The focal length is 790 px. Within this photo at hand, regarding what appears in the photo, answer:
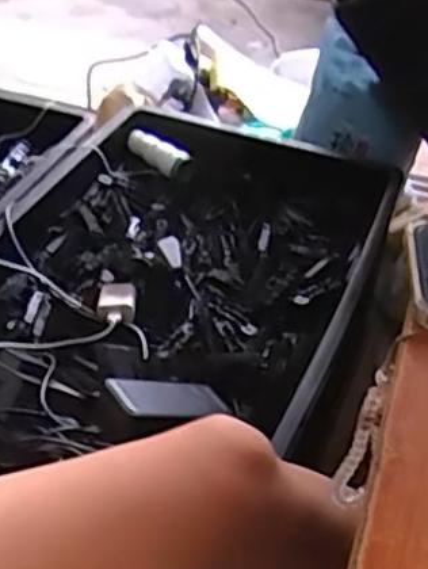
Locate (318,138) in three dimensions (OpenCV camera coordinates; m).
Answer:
(0.157, -0.216, 1.179)

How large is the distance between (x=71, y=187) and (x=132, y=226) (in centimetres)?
10.2

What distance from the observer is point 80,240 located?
3.206ft

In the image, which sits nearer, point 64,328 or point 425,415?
point 425,415

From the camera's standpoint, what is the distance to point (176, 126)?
1139 millimetres

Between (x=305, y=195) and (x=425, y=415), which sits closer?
(x=425, y=415)

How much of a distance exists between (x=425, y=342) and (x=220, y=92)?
1027 millimetres

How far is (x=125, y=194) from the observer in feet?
3.524

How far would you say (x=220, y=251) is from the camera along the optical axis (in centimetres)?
100.7

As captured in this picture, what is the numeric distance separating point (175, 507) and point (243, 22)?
193.1 cm

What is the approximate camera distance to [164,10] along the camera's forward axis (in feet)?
7.714

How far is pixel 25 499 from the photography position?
0.430 meters

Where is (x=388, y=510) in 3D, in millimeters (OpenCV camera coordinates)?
(70, 90, 308)

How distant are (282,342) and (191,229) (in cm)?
24.0

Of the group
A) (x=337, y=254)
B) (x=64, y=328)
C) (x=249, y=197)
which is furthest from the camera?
(x=249, y=197)

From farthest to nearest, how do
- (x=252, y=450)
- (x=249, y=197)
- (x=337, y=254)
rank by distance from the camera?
(x=249, y=197) → (x=337, y=254) → (x=252, y=450)

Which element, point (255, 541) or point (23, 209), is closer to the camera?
point (255, 541)

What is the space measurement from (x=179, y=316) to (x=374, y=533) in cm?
60.4

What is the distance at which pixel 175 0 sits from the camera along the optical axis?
234.5cm

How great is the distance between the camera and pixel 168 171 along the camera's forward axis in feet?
3.595

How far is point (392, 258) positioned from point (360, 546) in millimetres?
990

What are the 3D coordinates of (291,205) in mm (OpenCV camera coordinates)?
(105, -105, 1052)

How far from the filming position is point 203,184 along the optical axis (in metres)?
1.129
